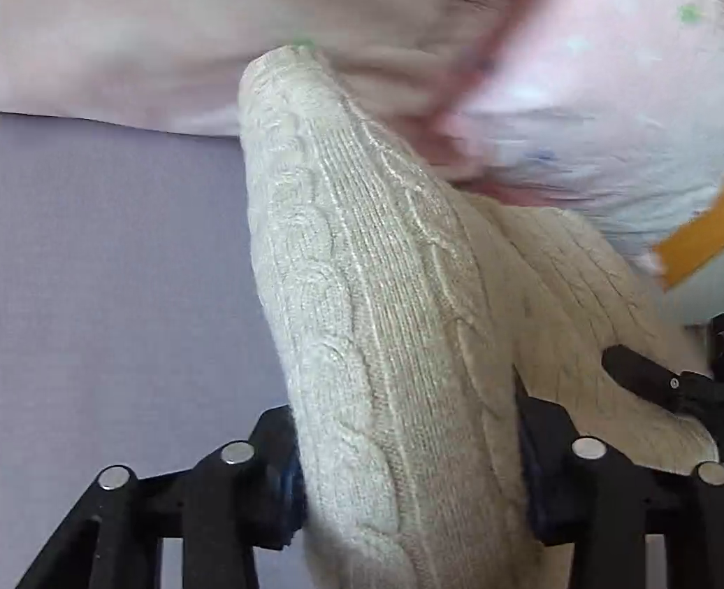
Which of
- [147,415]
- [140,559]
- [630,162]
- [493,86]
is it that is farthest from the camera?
[630,162]

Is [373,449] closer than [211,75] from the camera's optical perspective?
Yes

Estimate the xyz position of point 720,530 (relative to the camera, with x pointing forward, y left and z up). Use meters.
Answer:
(0.045, -0.057, -0.041)

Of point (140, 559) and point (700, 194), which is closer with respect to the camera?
point (140, 559)

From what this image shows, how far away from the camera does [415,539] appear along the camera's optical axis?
70mm

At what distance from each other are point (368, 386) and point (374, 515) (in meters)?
0.025

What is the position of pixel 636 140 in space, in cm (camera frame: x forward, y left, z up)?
(32.5, -25.5, 14.2)

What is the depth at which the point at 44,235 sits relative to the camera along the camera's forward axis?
0.144 metres

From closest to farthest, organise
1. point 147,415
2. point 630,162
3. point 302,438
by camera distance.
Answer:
point 302,438 → point 147,415 → point 630,162

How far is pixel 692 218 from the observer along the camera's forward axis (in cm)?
44.2

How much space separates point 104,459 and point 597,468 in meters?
0.145

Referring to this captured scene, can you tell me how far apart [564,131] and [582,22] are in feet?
0.316

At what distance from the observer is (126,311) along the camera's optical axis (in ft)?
0.505

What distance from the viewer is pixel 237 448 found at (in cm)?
8.3

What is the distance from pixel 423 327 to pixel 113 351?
12.2cm

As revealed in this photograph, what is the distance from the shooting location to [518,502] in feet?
0.252

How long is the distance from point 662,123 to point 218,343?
16.04 inches

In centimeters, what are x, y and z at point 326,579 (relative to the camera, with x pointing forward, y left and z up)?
(7.7, 0.9, -6.0)

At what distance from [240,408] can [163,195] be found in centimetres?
10.7

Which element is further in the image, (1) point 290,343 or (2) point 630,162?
(2) point 630,162

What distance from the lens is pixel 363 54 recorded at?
0.222 m

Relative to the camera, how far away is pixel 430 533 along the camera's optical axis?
0.232ft

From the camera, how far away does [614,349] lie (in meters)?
0.175
